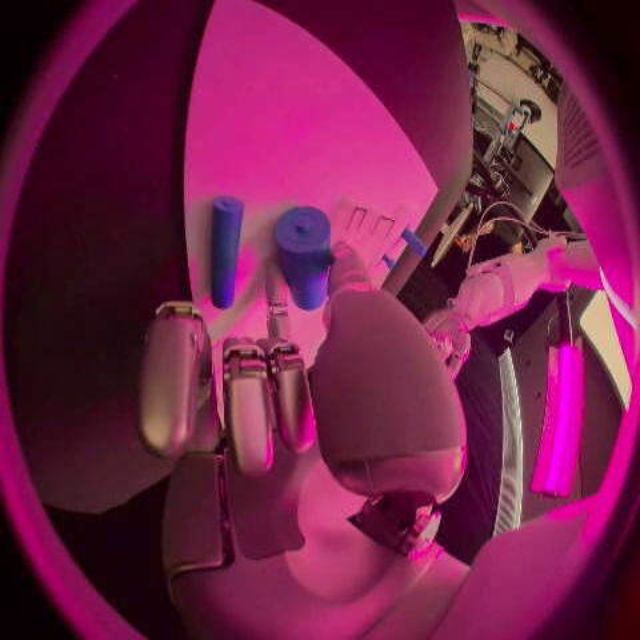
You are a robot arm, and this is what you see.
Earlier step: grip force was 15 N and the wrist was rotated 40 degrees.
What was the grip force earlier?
15 N
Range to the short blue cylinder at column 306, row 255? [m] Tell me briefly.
The camera is 0.11 m from the short blue cylinder at column 306, row 255.
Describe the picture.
A fisheye wrist view under pink light shows a robot hand reaching over a pale surface with blue objects on it, with another robot hand and cluttered equipment off to the right.
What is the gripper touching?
Its fingers appear to be touching the thick blue cylinder in the middle.
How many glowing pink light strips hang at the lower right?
There is one glowing pink strip there.
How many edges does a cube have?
A cube has 12 edges.
